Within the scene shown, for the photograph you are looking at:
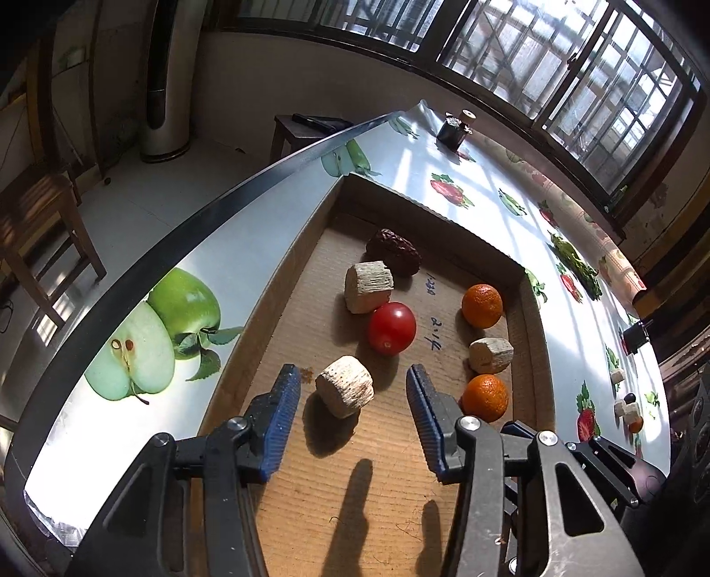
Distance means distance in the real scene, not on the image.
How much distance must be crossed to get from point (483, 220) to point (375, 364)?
0.943ft

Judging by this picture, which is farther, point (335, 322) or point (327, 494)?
point (335, 322)

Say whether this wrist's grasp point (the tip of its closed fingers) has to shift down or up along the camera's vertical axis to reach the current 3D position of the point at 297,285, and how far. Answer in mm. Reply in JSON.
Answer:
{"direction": "up", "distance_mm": 44}

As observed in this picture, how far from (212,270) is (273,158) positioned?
114.2 cm

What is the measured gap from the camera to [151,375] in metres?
0.109

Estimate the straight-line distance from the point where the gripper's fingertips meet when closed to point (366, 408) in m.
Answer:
0.032

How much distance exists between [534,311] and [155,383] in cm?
28.7

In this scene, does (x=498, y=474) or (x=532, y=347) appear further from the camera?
(x=532, y=347)

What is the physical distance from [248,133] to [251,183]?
154.0cm

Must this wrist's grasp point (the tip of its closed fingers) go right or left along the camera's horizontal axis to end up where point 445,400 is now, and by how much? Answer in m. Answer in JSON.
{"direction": "right", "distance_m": 0.033}

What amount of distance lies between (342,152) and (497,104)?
1219 millimetres

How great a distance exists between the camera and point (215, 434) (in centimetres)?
6.8

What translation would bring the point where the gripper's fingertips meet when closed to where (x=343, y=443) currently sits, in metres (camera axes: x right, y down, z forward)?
(-0.005, 0.042, 0.000)

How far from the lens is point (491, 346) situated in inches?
6.81

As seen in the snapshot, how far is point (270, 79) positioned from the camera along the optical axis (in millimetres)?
1052

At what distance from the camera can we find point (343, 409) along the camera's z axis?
12.4 cm

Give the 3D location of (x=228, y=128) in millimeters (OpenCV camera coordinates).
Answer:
(-789, -1072, 1345)

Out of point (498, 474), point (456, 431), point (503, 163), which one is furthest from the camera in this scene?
point (503, 163)

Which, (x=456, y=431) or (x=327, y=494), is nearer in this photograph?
(x=456, y=431)

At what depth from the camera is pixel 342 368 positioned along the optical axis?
0.129 meters

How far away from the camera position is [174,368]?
11.9 centimetres

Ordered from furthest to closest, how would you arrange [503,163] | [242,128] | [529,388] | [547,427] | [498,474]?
[242,128] > [503,163] > [529,388] > [547,427] > [498,474]

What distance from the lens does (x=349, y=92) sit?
102.6cm

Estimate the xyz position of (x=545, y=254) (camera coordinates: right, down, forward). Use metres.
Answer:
(0.328, -0.076, 0.378)

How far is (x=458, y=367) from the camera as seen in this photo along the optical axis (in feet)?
0.600

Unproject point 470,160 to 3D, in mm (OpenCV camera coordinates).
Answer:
(261, -311, 514)

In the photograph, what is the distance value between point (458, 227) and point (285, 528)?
25.2 cm
